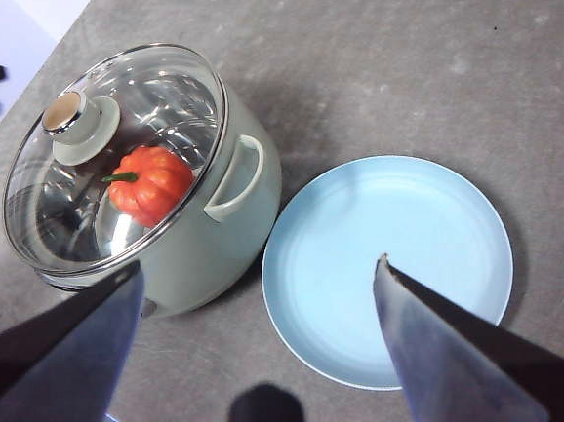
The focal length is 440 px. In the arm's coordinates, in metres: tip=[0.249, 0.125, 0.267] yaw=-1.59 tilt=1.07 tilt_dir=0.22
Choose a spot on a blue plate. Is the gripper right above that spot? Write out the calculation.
Blue plate: at (406, 208)
Going straight down, the gripper lands at: (390, 418)
Error right in the picture ≈ 0.044 m
Error up in the picture ≈ 0.164 m
Picture right, in the arm's axes = (cos(yaw), sin(yaw)) = (cos(-1.59), sin(-1.59)) = (-0.019, -1.000)
Picture up, in the arm's axes = (-sin(yaw), cos(yaw)) = (1.000, -0.019)
Move = error right × picture right + error up × picture up = 0.044 × (-0.019, -1.000) + 0.164 × (1.000, -0.019) = (0.163, -0.047) m
New position = tip + move = (0.249, 0.125) + (0.163, -0.047) = (0.412, 0.078) m
Distance to move = √(0.163² + (-0.047)²) = 0.170 m
Lined up (within 0.02 m)? 0.170 ≥ 0.02, so no
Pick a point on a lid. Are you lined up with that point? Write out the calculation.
Lid: at (155, 95)
Going straight down, the gripper lands at: (390, 418)
Error right in the picture ≈ -0.178 m
Error up in the picture ≈ 0.300 m
Picture right, in the arm's axes = (cos(yaw), sin(yaw)) = (cos(-1.59), sin(-1.59)) = (-0.019, -1.000)
Picture up, in the arm's axes = (-sin(yaw), cos(yaw)) = (1.000, -0.019)
Move = error right × picture right + error up × picture up = -0.178 × (-0.019, -1.000) + 0.300 × (1.000, -0.019) = (0.303, 0.172) m
New position = tip + move = (0.249, 0.125) + (0.303, 0.172) = (0.552, 0.297) m
Distance to move = √(0.303² + 0.172²) = 0.348 m
Lined up (within 0.02 m)? 0.348 ≥ 0.02, so no
